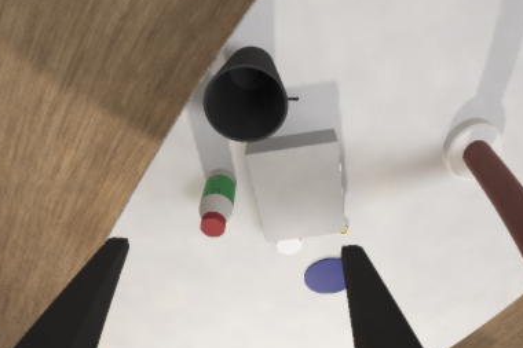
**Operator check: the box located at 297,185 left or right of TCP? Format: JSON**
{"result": "right"}

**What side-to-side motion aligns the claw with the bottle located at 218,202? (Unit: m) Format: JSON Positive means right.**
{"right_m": -0.050}

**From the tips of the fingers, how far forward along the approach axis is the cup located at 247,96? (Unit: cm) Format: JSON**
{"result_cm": 34.1}

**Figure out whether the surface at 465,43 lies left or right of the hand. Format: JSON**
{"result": "right"}

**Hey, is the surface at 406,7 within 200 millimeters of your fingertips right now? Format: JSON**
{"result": false}

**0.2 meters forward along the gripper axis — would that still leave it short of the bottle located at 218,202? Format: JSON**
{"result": true}

